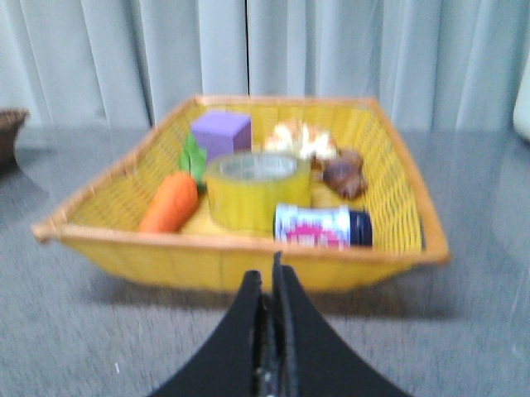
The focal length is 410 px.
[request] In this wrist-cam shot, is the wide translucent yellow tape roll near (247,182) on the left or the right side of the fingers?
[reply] left
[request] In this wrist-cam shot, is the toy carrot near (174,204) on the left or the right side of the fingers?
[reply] left
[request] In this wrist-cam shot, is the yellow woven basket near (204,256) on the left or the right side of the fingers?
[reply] left
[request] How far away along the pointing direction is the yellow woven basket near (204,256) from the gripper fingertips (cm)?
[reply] 15.2 centimetres
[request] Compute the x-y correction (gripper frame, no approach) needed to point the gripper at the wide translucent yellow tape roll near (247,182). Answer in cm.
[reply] left by 2.0 centimetres / down by 5.9 centimetres
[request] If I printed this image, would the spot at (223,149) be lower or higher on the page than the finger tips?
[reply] higher
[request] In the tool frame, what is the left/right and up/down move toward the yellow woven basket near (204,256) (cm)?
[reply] left by 4.4 centimetres / down by 7.4 centimetres
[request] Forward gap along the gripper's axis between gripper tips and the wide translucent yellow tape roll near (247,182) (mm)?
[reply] 268 millimetres
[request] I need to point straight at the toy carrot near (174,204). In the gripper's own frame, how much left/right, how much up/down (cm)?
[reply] left by 9.2 centimetres / down by 8.5 centimetres
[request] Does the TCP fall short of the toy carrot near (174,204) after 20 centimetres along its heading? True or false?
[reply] true
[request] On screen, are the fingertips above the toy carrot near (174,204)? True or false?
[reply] false
